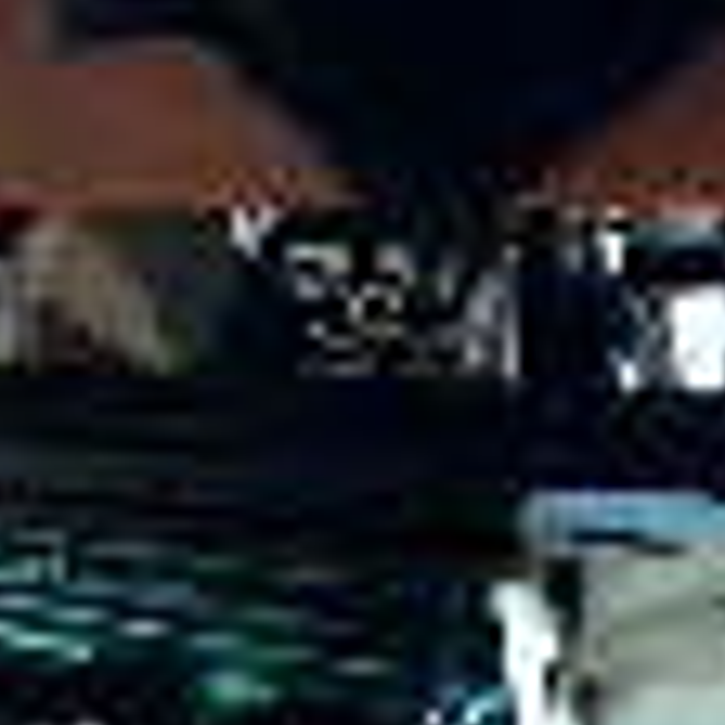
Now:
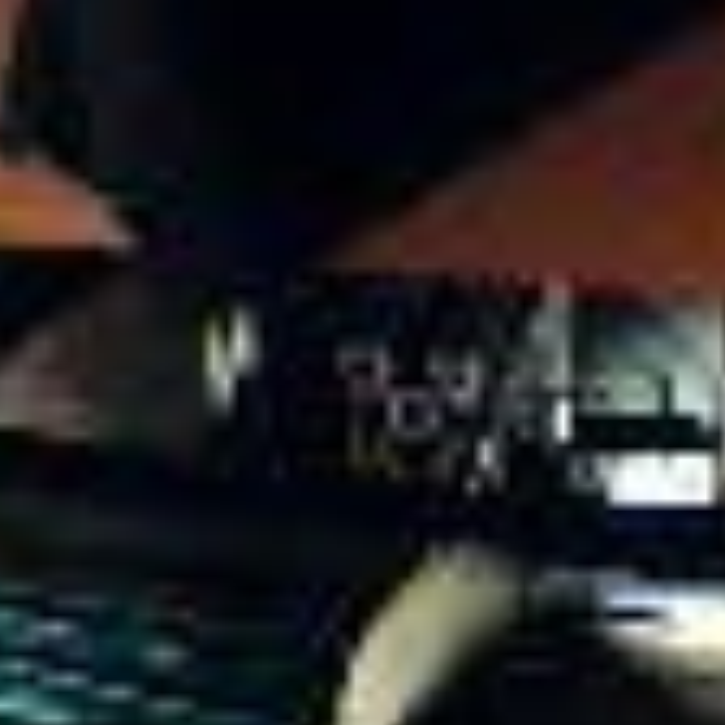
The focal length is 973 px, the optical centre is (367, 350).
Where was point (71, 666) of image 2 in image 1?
[88, 601]
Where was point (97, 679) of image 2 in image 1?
[118, 611]
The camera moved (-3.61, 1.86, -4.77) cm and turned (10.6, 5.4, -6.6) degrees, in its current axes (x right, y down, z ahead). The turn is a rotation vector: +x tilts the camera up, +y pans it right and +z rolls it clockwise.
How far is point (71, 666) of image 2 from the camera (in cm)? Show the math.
In image 1: (88, 601)
Lens distortion: too large to triangulate
Depth by eye ≈ 38.1 cm
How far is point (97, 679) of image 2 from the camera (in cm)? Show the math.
In image 1: (118, 611)
Lens distortion: too large to triangulate
Depth by eye ≈ 37.9 cm
